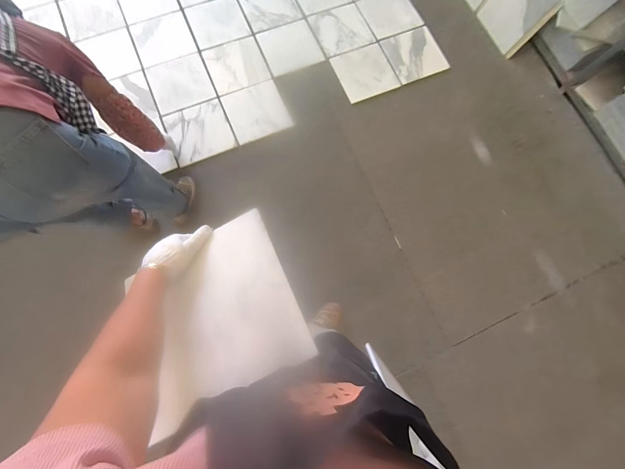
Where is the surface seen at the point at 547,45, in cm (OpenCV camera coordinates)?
(116.5, -93.7, 140.0)

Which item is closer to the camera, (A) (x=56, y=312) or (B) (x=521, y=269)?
(A) (x=56, y=312)

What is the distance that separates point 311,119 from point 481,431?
2.102 metres

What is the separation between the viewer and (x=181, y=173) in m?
1.350

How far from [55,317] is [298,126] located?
147.1 cm

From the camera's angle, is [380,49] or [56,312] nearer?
[56,312]

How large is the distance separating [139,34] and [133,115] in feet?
2.696

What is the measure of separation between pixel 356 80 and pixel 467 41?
67.8 cm

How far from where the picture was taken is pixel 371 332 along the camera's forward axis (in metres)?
1.323

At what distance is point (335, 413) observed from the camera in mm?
266

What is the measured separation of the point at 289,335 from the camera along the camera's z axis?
1.403 ft

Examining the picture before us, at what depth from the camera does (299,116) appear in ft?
4.745

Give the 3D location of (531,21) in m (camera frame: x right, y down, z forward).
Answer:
(1.087, -1.058, 1.400)

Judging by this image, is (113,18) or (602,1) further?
(113,18)

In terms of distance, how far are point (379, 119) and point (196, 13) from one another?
1110mm

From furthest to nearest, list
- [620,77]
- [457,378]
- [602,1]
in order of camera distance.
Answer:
[457,378], [620,77], [602,1]

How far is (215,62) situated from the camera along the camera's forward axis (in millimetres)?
1438

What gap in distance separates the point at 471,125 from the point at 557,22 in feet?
1.772

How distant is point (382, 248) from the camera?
1391mm

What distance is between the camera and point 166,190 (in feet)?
3.386

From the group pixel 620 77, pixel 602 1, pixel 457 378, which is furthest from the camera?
pixel 457 378

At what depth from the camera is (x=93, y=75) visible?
793 mm

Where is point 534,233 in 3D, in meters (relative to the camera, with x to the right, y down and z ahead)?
(1.197, -0.008, 1.519)
